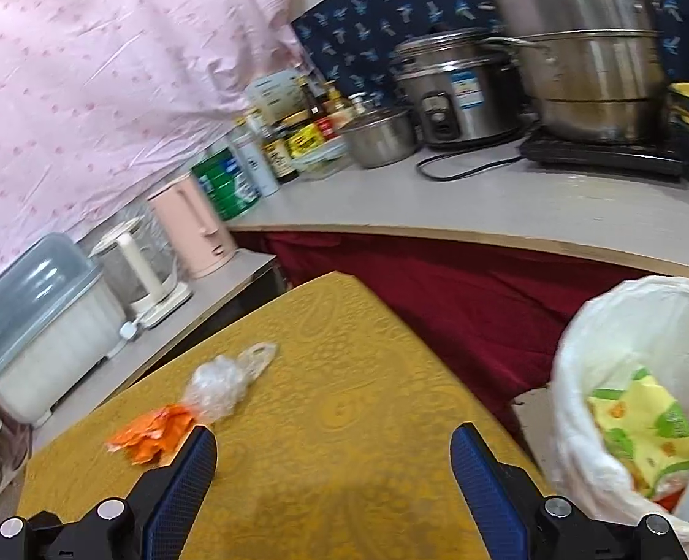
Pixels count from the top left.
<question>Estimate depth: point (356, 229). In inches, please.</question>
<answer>24.6 in.</answer>
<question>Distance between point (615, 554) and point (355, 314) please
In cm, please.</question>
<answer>40.5 cm.</answer>
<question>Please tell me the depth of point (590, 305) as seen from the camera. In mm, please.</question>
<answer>279 mm.</answer>
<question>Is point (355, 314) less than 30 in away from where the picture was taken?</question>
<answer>Yes.</answer>
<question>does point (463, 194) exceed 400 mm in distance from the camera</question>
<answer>Yes.</answer>
